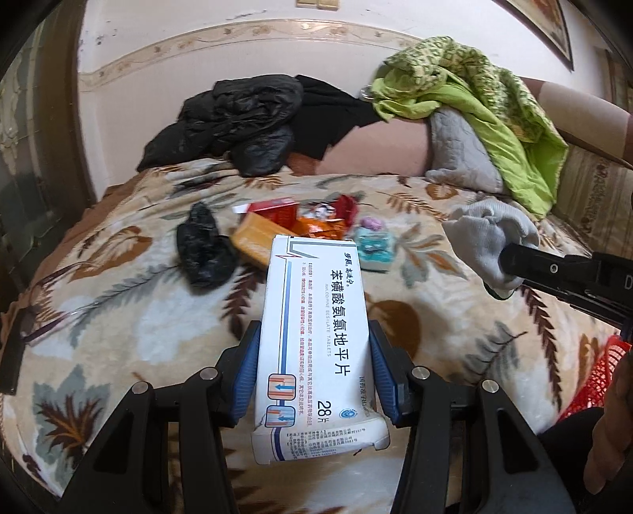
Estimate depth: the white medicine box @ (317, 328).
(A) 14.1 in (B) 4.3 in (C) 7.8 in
(B)
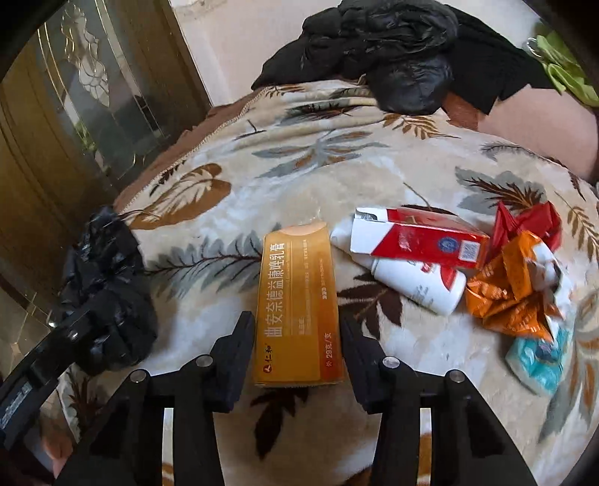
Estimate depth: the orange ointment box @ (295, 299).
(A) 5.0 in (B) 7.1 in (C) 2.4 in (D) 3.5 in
(A)
